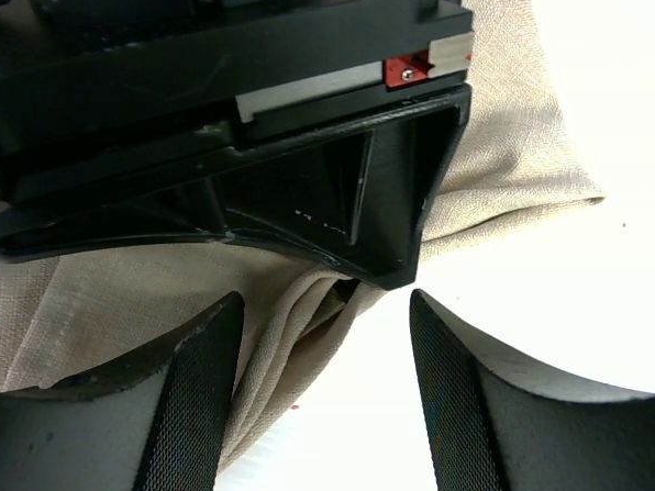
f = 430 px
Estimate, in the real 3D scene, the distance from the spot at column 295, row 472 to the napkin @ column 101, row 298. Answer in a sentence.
The vector from the spot at column 295, row 472 to the napkin @ column 101, row 298 has a length of 10.5 cm.

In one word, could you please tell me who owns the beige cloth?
Unknown.

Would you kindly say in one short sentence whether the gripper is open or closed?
The gripper is open.

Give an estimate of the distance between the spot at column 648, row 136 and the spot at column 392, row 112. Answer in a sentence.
The distance from the spot at column 648, row 136 to the spot at column 392, row 112 is 18.7 cm.

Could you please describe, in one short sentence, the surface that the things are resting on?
They are resting on a plain white surface.

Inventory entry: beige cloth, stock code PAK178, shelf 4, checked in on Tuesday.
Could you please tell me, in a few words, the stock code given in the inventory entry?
Stock code PAK178.

